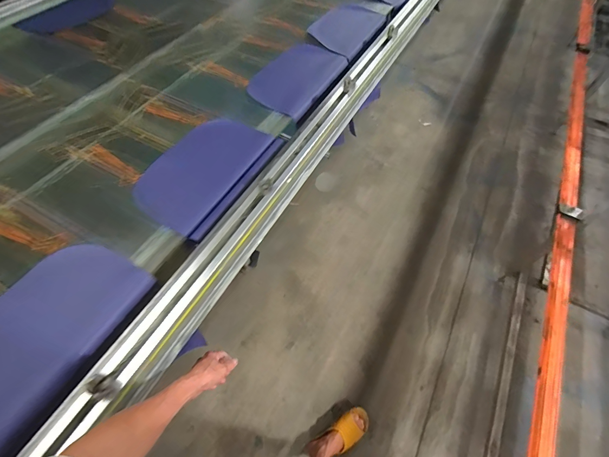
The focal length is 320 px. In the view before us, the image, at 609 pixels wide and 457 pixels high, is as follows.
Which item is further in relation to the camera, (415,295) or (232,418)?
(415,295)

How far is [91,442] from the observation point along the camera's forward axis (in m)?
0.375

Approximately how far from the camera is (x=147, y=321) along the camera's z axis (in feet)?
1.895

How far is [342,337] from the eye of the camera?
4.202 ft

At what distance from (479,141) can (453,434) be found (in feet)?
5.080

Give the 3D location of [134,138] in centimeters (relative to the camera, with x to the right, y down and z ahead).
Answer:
(-45.4, -23.9, 84.0)

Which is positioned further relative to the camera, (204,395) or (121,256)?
(204,395)

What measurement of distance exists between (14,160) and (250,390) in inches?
39.92

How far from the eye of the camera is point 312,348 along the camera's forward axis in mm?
1254

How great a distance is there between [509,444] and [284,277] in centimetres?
99.7

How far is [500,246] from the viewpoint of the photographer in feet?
5.094

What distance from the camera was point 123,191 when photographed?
80.2 cm

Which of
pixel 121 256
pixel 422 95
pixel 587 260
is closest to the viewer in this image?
pixel 121 256

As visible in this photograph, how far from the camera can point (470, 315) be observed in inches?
52.50

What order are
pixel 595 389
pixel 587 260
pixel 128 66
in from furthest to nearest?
1. pixel 587 260
2. pixel 595 389
3. pixel 128 66

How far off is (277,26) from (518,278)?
1.368m

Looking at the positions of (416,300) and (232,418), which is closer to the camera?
(232,418)

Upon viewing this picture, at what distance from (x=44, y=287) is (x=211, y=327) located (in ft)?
2.429

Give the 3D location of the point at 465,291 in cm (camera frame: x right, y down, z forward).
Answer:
(71.0, 27.5, 138.7)

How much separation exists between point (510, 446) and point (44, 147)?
1685 millimetres

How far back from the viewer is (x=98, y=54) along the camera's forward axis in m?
1.103

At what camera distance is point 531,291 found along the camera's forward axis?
135.6 centimetres

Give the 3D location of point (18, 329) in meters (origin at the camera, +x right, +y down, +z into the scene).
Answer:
(-0.530, 0.187, 0.583)
